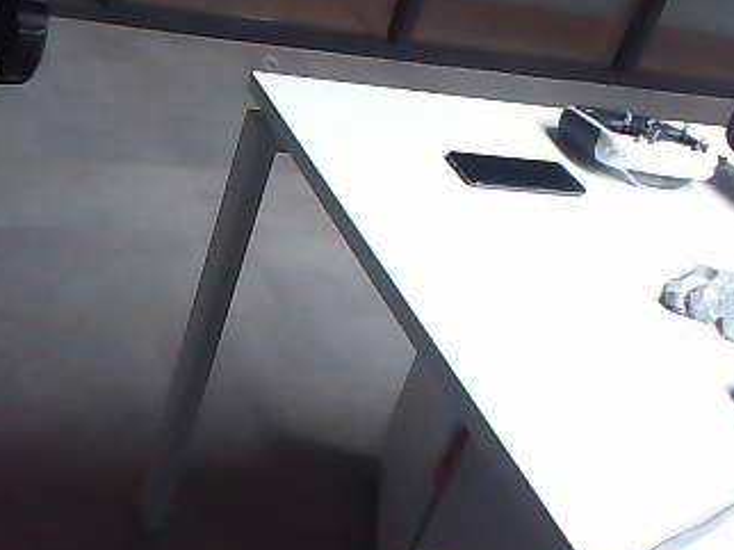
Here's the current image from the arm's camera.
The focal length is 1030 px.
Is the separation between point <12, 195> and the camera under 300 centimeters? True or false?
True
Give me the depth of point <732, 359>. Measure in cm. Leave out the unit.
115.2
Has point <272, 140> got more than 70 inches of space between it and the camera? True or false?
False
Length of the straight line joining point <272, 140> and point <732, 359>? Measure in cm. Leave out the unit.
58.6
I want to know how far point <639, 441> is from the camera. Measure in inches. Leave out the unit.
37.4
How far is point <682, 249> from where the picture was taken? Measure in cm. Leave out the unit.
136.4
